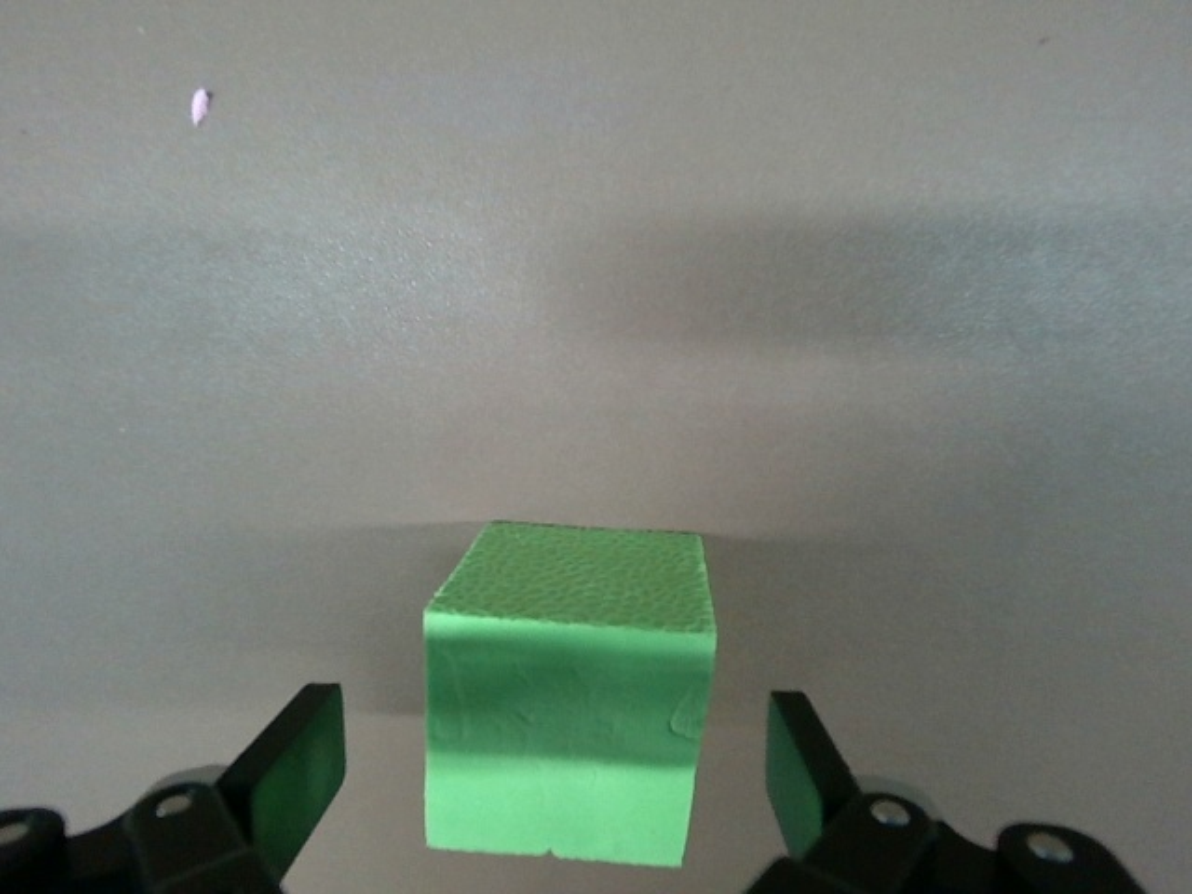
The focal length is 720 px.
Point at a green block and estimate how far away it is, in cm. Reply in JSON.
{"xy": [572, 634], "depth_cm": 15.0}
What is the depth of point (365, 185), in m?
0.19
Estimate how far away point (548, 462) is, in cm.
20.4
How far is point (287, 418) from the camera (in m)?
0.20
